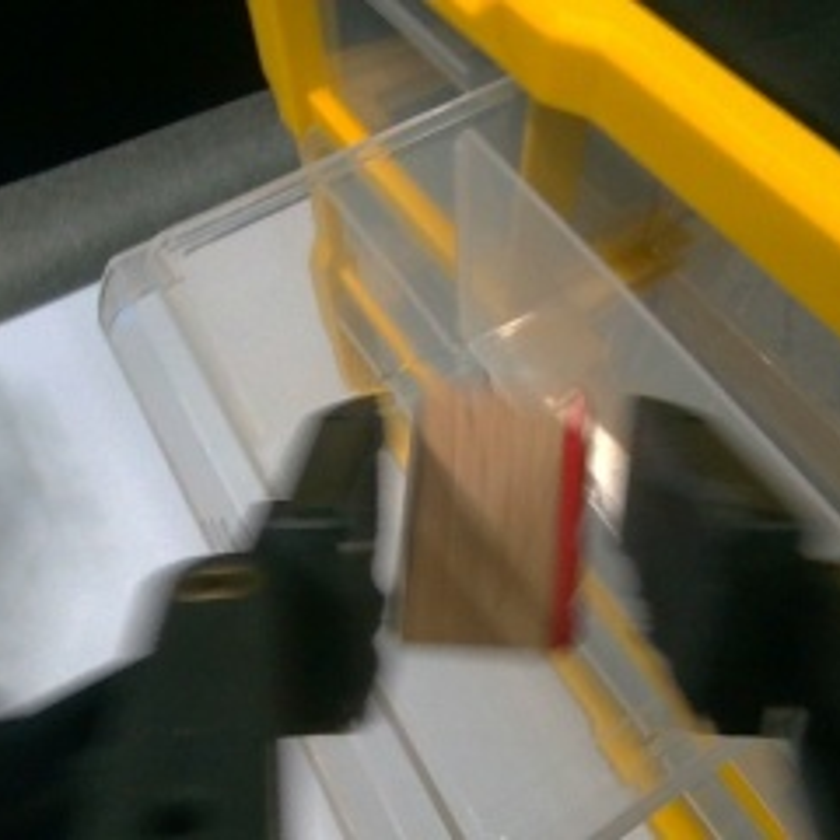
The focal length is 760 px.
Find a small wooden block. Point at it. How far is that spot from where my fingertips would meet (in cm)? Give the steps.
Where the fingertips would meet: at (489, 463), depth ≈ 11.2 cm
Small wooden block: at (498, 453), depth ≈ 9.9 cm
Forward = object depth − fingertip depth = 9.9 − 11.2 = -1.3 cm
Right of the fingertips ≈ 0.0 cm
Down from the fingertips ≈ -0.2 cm
Distance = √(forward² + right² + down²) = √((-1.3)² + 0.0² + (-0.2)²) = 1.3 cm
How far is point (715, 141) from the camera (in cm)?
11.8
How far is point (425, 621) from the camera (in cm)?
9.8
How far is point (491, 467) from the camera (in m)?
0.099
